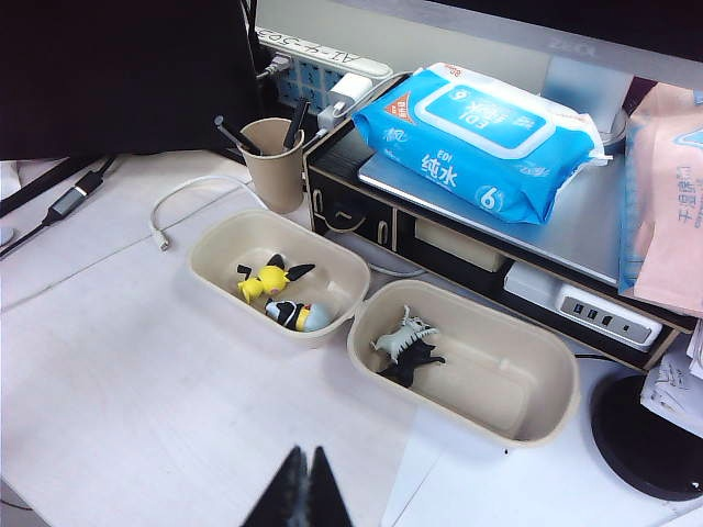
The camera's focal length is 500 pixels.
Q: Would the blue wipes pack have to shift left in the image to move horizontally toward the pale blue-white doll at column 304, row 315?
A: Yes.
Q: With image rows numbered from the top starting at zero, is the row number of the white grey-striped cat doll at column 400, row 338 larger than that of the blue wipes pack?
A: Yes.
